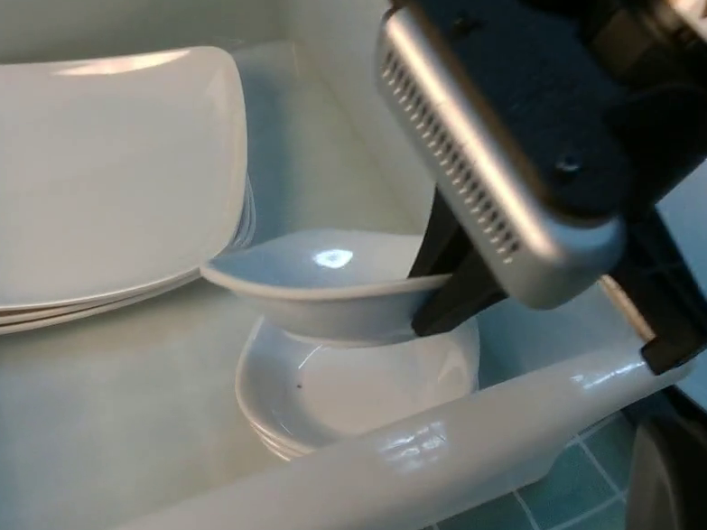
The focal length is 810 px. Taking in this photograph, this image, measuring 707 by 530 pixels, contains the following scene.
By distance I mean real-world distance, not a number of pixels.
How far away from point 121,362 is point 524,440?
0.283 m

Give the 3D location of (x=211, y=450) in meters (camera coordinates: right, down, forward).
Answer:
(-0.080, 0.105, 0.464)

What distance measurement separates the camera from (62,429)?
48.0 centimetres

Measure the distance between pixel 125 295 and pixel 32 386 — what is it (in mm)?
79

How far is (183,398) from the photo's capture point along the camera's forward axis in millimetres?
489

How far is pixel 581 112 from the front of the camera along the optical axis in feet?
0.636

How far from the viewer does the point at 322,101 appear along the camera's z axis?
0.674 metres

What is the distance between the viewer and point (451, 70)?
0.200 meters

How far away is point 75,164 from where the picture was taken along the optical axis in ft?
1.917

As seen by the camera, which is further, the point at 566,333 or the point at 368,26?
the point at 368,26

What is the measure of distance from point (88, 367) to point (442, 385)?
8.70 inches

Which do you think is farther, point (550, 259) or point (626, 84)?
point (626, 84)

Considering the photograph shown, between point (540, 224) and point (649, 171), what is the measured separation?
0.065 m

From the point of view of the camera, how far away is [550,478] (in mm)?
445

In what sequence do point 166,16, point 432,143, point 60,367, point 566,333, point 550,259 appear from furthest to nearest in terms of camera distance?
point 166,16 > point 60,367 > point 566,333 > point 432,143 > point 550,259

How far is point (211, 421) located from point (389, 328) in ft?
0.683

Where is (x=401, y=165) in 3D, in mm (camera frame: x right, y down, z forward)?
(34, -70, 569)

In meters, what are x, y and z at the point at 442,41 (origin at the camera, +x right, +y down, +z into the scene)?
(0.022, -0.055, 0.200)

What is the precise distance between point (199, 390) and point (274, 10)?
0.363 metres

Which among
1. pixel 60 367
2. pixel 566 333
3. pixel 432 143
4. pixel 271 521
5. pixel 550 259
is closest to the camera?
pixel 550 259

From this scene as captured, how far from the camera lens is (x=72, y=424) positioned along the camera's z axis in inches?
18.95

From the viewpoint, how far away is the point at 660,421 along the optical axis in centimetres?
11.0
